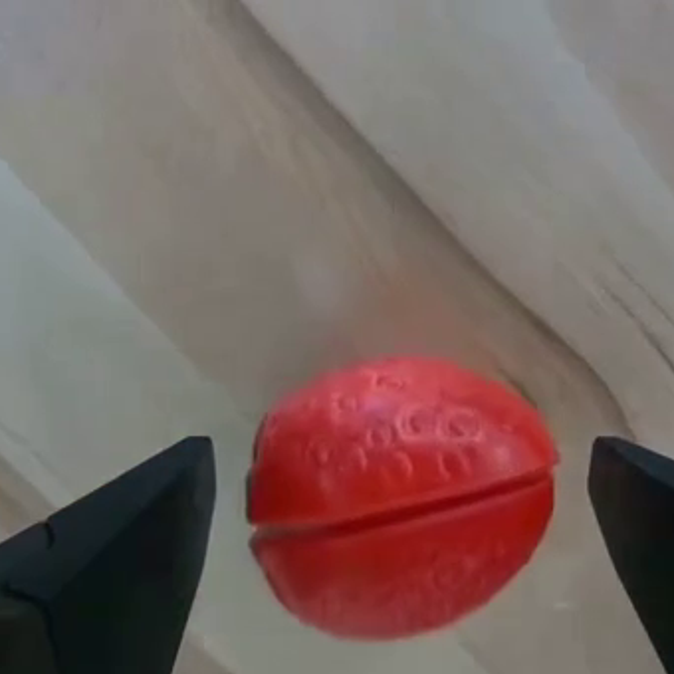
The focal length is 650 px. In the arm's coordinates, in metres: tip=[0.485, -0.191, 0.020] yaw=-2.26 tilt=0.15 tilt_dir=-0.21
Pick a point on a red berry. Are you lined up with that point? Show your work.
Red berry: at (403, 492)
Going straight down, the gripper lands at: (421, 464)
Offset right in the image ≈ -0.003 m
Offset up in the image ≈ 0.003 m
Image right, in the arm's axes = (cos(yaw), sin(yaw)) = (cos(-2.26), sin(-2.26)) = (-0.636, -0.772)
Image up, in the arm's axes = (-sin(yaw), cos(yaw)) = (0.772, -0.636)
Move = offset right × image right + offset up × image up = -0.003 × (-0.636, -0.772) + 0.003 × (0.772, -0.636) = (0.004, 0.000) m
Target = tip + move = (0.485, -0.191) + (0.004, 0.000) = (0.489, -0.191) m
Distance to move = √(0.004² + 0.000²) = 0.004 m
Lined up (within 0.02 m)? 0.004 < 0.02, so yes
